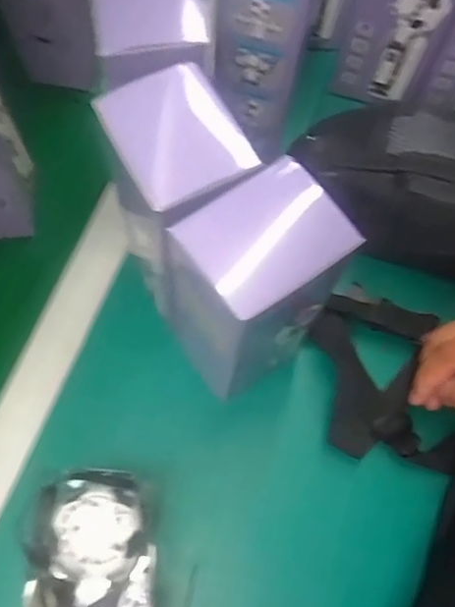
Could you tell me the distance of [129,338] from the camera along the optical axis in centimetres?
46.6

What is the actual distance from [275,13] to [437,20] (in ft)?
0.544

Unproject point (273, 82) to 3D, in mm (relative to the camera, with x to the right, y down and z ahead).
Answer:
(34, -164, 440)

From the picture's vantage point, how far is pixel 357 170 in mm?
450

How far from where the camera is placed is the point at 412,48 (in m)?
0.506

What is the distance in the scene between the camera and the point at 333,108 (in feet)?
1.901

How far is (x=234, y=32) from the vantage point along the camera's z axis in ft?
1.332

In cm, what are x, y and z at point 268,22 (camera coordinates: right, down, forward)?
(2.7, -18.6, 39.6)

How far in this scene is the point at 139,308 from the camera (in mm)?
469

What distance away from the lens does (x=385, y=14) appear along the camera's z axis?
48.8cm

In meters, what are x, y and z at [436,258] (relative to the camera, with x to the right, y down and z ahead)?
(0.171, -0.033, 0.467)

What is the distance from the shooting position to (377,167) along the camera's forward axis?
1.478 ft

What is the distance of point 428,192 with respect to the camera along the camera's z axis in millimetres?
434

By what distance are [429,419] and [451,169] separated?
19.6 centimetres
